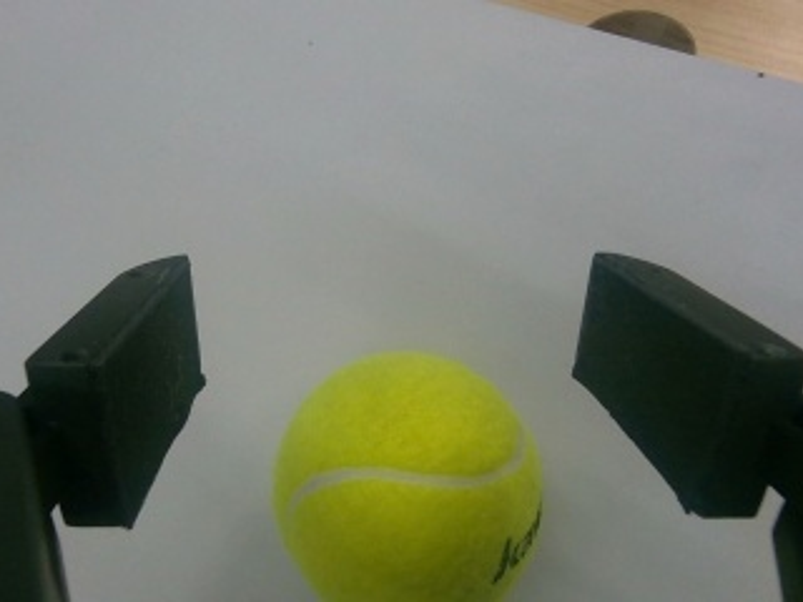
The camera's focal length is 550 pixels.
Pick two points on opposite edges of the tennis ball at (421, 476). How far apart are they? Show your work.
Physical size ≈ 6.2 cm
Edge pixels: (274, 476), (540, 476)
Size in pixels = 540 − 274 = 266 px
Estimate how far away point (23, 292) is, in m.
0.229
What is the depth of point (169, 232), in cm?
22.7
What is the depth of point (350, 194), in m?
0.217
